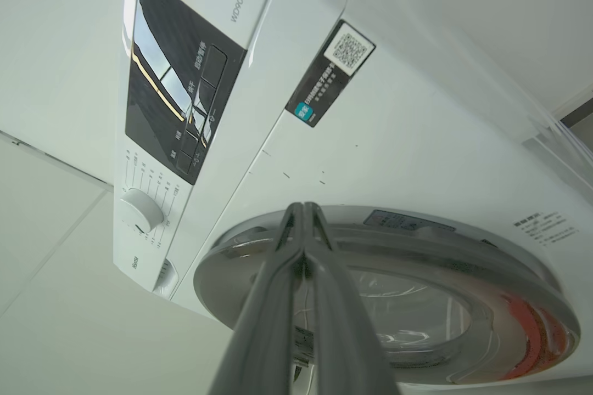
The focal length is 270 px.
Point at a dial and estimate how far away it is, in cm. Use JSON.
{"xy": [141, 213], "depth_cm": 32.3}
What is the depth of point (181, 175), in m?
0.279
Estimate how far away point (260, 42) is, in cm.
17.6
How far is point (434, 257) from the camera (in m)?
0.222
